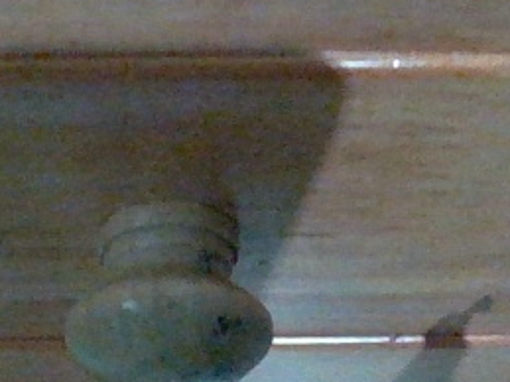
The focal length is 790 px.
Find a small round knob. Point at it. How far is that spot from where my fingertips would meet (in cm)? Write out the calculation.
Where the fingertips would meet: pixel (243, 336), depth ≈ 10.2 cm
Small round knob: pixel (168, 331), depth ≈ 8.4 cm
Ahead = object depth - fingertip depth = 8.4 - 10.2 = -1.8 cm
Right of the fingertips ≈ -1.0 cm
Down from the fingertips ≈ -0.4 cm
Distance = √(ahead² + right² + down²) = √((-1.8)² + (-1.0)² + (-0.4)²) = 2.1 cm
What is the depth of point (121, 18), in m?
0.070
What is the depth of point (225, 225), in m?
0.092
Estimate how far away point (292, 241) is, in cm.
10.0
